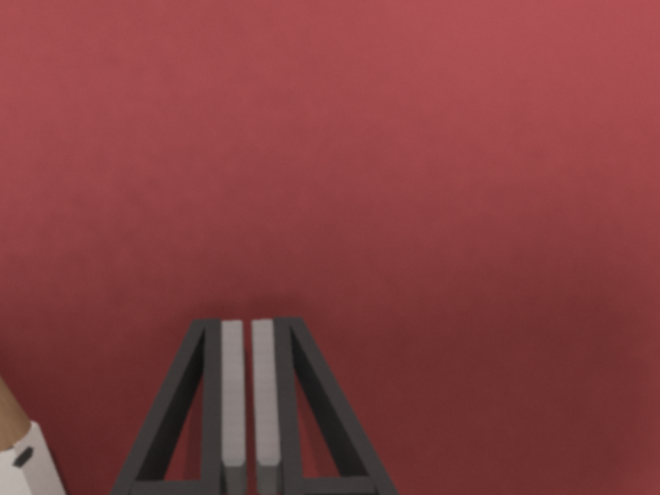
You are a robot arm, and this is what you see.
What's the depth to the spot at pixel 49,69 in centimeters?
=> 9.2 centimetres
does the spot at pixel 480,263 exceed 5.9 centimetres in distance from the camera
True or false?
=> true
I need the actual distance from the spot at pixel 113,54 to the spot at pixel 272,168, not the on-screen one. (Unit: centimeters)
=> 2.1 centimetres
